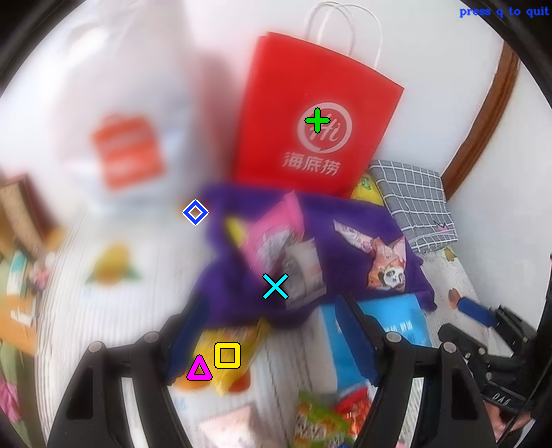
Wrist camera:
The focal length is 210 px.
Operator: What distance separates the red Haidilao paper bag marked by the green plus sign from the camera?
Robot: 10.2 inches.
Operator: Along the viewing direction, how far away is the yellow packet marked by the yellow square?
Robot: 6.2 inches.
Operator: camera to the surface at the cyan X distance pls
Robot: 10.1 inches.
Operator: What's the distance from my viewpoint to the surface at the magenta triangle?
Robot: 6.9 inches.
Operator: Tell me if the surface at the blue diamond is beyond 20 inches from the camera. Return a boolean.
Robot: False
